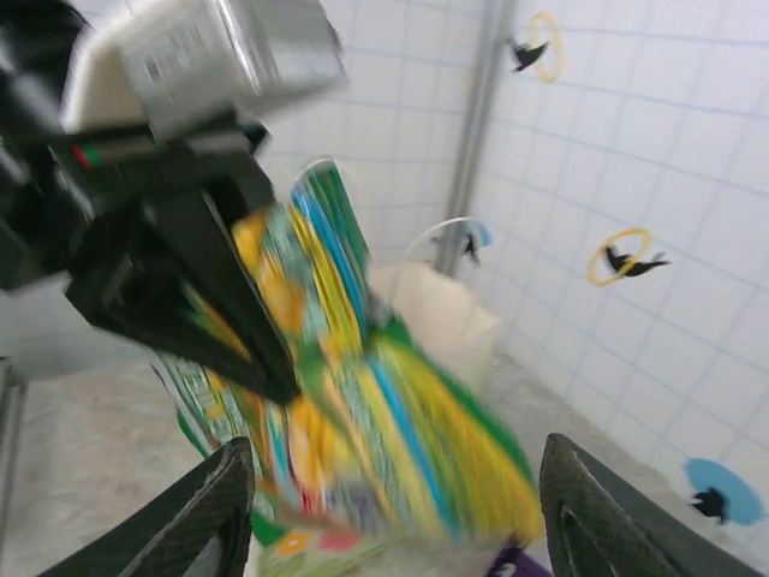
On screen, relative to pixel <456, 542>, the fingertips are higher.
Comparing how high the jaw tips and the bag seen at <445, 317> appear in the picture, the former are lower.
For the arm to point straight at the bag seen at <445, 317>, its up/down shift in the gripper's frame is 15 cm down.
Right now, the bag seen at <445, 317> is 36 cm from the gripper tips.
